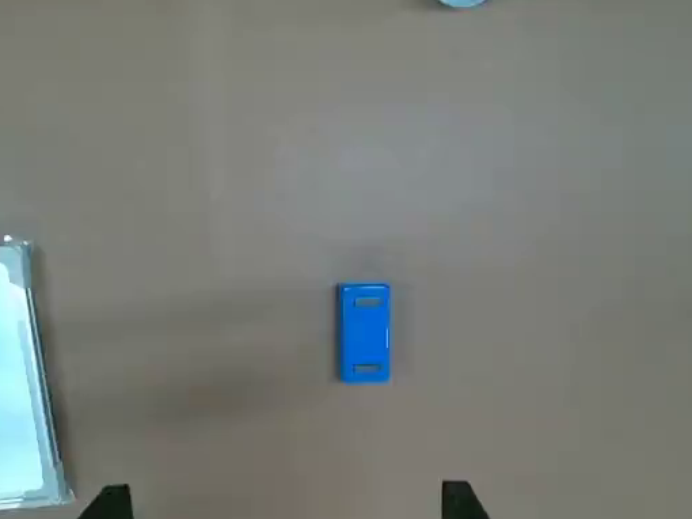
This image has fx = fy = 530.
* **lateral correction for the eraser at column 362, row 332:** Right
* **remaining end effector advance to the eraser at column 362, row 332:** 0.41 m
